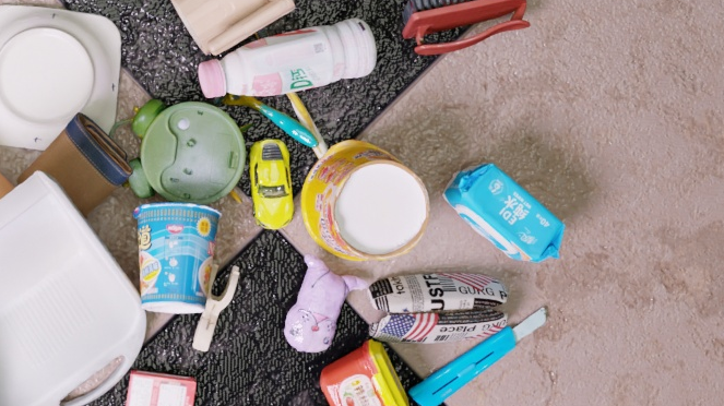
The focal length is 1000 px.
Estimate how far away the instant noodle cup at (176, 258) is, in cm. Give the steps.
Opposite edges: (176, 202), (176, 314)
Actual size parallel to the image plane ~ 12.2 cm
Apparent size = 314 - 202 = 112 px
Depth = focal length * actual size / apparent size = 1000 * 12.2 / 112 = 108.9 cm
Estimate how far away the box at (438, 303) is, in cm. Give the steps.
Opposite edges: (372, 301), (506, 301)
Actual size parallel to the image plane ~ 15.6 cm
Apparent size = 506 - 372 = 134 px
Depth = focal length * actual size / apparent size = 1000 * 15.6 / 134 = 116.4 cm
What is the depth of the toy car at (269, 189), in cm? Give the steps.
Opposite edges: (266, 139), (275, 230)
Actual size parallel to the image plane ~ 10.5 cm
Apparent size = sqrt((275 - 266)**2 + (230 - 139)**2) = 91 px
Depth = focal length * actual size / apparent size = 1000 * 10.5 / 91 = 115.4 cm
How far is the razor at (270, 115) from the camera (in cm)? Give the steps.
Opposite edges: (225, 95), (317, 143)
Actual size parallel to the image plane ~ 11.9 cm
Apparent size = sqrt((317 - 225)**2 + (143 - 95)**2) = 104 px
Depth = focal length * actual size / apparent size = 1000 * 11.9 / 104 = 114.4 cm
